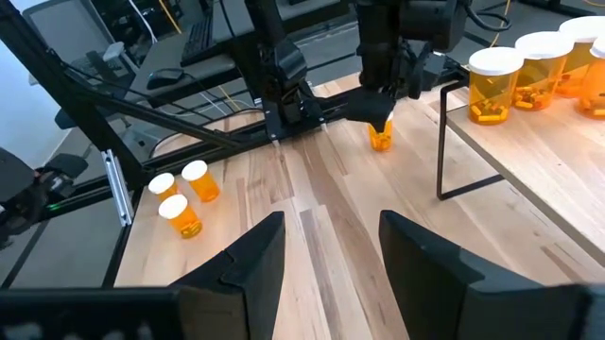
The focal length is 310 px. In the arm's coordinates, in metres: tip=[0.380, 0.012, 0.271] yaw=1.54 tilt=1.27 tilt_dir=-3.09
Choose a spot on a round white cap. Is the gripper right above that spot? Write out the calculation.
Round white cap: pixel (541, 45)
Going straight down, the gripper lands: below the image
Gap right in the image ~ 0.197 m
Gap up in the image ~ 0.223 m
Image right, in the arm's axes = (cos(yaw), sin(yaw)) = (cos(1.54), sin(1.54)) = (0.031, 1.000)
Image up, in the arm's axes = (-sin(yaw), cos(yaw)) = (-1.000, 0.031)
Move = gap right * image right + gap up * image up = 0.197 * (0.031, 1.000) + 0.223 * (-1.000, 0.031) = (-0.217, 0.204) m
New position = tip + move = (0.380, 0.012) + (-0.217, 0.204) = (0.163, 0.216) m
Length of the move = sqrt((-0.217)**2 + 0.204**2) = 0.298 m
Lined up (within 0.02 m)? 0.298 >= 0.02, so no
